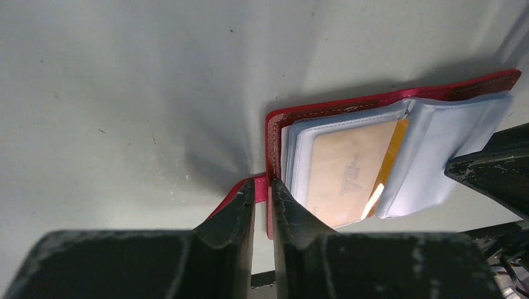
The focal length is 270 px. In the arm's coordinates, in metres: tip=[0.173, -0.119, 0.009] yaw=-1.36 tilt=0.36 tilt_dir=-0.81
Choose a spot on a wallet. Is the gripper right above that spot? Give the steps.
Wallet: at (496, 82)
Spot straight below the gripper: (261, 179)
Offset right in the picture ~ 0.144 m
Offset up in the picture ~ 0.041 m
Picture right, in the arm's axes = (cos(yaw), sin(yaw)) = (cos(-1.36), sin(-1.36)) = (0.209, -0.978)
Picture up, in the arm's axes = (-sin(yaw), cos(yaw)) = (0.978, 0.209)
Move = offset right * picture right + offset up * picture up = 0.144 * (0.209, -0.978) + 0.041 * (0.978, 0.209) = (0.070, -0.132) m
New position = tip + move = (0.173, -0.119) + (0.070, -0.132) = (0.243, -0.251) m
Distance to move = sqrt(0.070**2 + (-0.132)**2) = 0.149 m
Lined up (within 0.02 m)? 0.149 >= 0.02, so no
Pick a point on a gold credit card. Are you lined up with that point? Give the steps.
Gold credit card: at (349, 151)
Spot straight below the gripper: (261, 179)
Offset right in the picture ~ 0.045 m
Offset up in the picture ~ 0.019 m
Picture right, in the arm's axes = (cos(yaw), sin(yaw)) = (cos(-1.36), sin(-1.36)) = (0.209, -0.978)
Picture up, in the arm's axes = (-sin(yaw), cos(yaw)) = (0.978, 0.209)
Move = offset right * picture right + offset up * picture up = 0.045 * (0.209, -0.978) + 0.019 * (0.978, 0.209) = (0.028, -0.040) m
New position = tip + move = (0.173, -0.119) + (0.028, -0.040) = (0.201, -0.159) m
Distance to move = sqrt(0.028**2 + (-0.040)**2) = 0.049 m
Lined up (within 0.02 m)? 0.049 >= 0.02, so no
